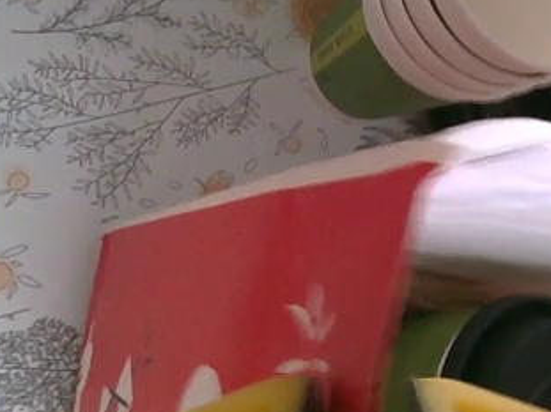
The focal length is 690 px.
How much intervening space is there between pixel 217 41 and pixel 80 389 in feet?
0.584

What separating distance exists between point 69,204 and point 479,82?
19.1cm

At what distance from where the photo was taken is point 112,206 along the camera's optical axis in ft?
1.095

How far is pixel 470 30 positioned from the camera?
0.752ft

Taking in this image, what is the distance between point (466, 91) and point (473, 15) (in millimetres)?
50

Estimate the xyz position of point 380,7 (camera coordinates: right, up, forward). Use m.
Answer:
(0.041, 0.078, 0.264)

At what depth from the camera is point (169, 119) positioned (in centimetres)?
34.6

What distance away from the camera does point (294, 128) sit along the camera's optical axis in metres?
0.367

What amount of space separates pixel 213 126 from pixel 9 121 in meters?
0.093

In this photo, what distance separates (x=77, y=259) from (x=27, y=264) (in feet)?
0.068

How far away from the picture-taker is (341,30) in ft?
1.023

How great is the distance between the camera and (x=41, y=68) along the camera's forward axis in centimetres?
32.9

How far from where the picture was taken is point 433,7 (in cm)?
23.8

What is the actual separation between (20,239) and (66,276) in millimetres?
26

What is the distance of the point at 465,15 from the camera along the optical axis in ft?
0.739

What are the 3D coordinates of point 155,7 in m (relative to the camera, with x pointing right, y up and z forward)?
(-0.060, 0.100, 0.349)

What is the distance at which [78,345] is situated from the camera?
0.323 meters

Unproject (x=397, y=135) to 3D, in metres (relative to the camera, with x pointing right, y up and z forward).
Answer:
(0.070, 0.041, 0.389)
